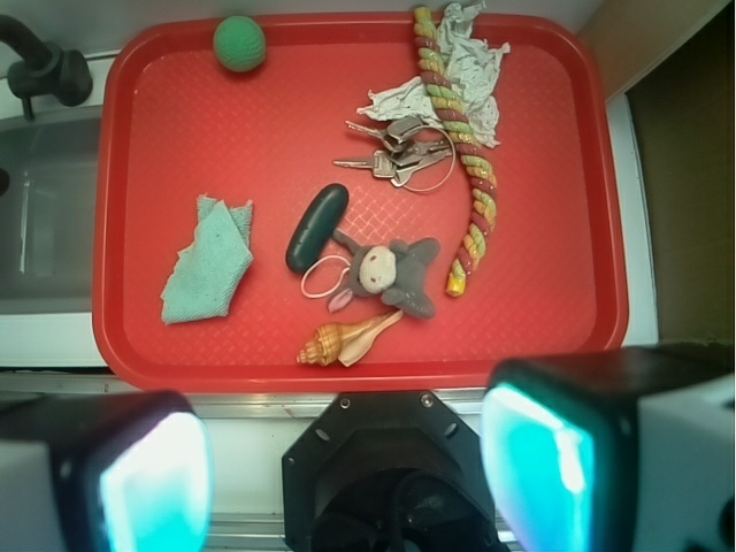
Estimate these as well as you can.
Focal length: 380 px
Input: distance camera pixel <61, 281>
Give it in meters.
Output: 0.321 m
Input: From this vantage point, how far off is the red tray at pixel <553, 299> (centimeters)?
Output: 30.7 cm
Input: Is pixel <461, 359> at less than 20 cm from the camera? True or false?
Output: False
